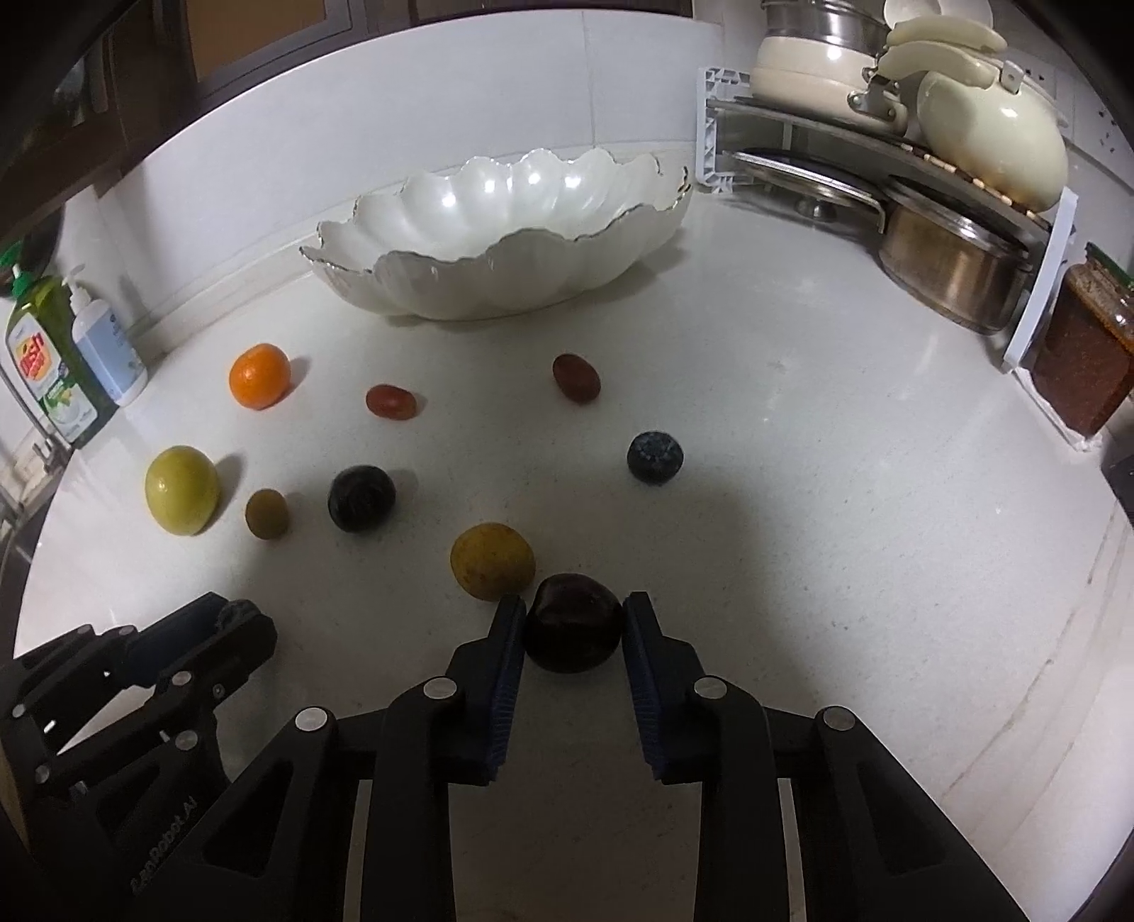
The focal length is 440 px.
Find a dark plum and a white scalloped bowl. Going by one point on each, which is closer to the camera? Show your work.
Dark plum: pixel (573, 630), depth ≈ 10.8 cm
White scalloped bowl: pixel (497, 277), depth ≈ 19.8 cm
Depths: 10.8 < 19.8
Closer: dark plum
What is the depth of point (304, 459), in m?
0.198
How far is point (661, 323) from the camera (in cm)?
24.1
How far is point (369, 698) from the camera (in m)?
0.125
